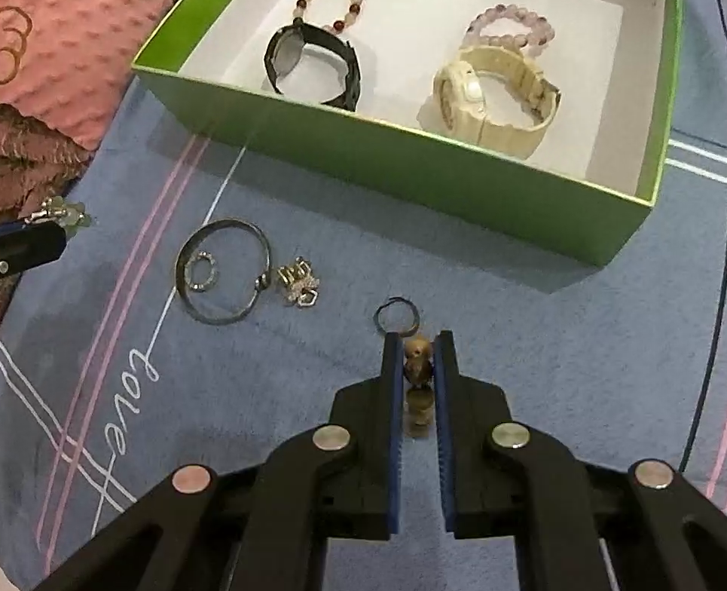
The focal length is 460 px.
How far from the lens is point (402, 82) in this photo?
0.253 meters

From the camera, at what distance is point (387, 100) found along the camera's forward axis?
25.2 centimetres

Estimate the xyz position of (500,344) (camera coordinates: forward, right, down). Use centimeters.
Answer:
(21.0, 6.3, 2.4)

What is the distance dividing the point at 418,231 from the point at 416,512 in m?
0.139

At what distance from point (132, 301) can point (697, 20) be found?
423 mm

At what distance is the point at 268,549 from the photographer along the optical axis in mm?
59

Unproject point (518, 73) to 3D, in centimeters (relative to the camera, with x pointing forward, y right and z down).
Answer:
(22.2, 8.3, -12.0)

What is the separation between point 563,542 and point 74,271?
0.332 meters

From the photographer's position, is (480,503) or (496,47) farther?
(496,47)

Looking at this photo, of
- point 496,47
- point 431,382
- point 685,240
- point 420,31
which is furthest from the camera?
point 420,31

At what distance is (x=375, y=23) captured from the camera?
27.0 cm

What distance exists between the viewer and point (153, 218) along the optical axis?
27.7cm

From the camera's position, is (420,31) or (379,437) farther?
(420,31)

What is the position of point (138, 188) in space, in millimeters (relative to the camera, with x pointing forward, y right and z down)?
(287, -157, -68)

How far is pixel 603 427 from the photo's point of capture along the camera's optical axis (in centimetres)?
18.8

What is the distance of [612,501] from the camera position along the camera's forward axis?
6.8 centimetres

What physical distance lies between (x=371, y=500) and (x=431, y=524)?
0.147 meters

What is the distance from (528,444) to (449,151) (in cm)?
12.0

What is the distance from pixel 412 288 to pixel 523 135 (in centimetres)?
9.2

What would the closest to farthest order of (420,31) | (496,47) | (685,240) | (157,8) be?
(685,240), (496,47), (420,31), (157,8)

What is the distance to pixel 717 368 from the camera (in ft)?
0.582

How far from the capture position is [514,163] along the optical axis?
15.1 cm
